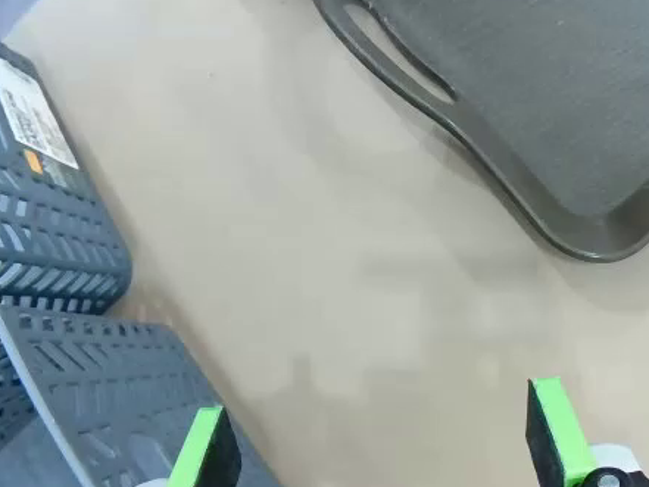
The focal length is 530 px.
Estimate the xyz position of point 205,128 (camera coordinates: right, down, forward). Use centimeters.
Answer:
(-6.4, -6.2, 28.0)

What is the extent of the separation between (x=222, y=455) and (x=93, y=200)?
0.650 ft

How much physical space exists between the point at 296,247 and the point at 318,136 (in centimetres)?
5.7

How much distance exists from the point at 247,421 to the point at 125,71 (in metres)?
0.216

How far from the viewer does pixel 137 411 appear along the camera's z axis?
18.6 centimetres

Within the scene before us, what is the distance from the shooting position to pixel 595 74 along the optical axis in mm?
230

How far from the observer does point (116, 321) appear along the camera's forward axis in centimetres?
22.5

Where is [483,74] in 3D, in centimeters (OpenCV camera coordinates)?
(7.7, -8.2, 24.3)

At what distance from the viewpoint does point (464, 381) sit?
0.766ft

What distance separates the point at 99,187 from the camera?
0.964 feet

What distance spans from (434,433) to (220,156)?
17.6cm

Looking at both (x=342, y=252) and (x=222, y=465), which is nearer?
(x=222, y=465)

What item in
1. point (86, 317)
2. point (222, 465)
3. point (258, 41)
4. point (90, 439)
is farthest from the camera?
point (258, 41)

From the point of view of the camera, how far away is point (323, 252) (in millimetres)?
256

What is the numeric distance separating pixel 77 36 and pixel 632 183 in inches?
13.49

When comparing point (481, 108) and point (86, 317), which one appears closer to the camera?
point (86, 317)

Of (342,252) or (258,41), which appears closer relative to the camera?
(342,252)

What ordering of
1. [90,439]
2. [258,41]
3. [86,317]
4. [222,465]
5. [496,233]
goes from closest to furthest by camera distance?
[222,465]
[90,439]
[86,317]
[496,233]
[258,41]

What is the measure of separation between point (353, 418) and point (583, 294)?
0.400ft

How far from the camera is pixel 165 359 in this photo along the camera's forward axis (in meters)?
0.237

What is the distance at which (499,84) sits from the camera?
9.48 inches

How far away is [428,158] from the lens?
24.9cm

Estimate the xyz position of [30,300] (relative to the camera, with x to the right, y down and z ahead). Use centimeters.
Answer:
(-12.7, 2.4, 20.6)
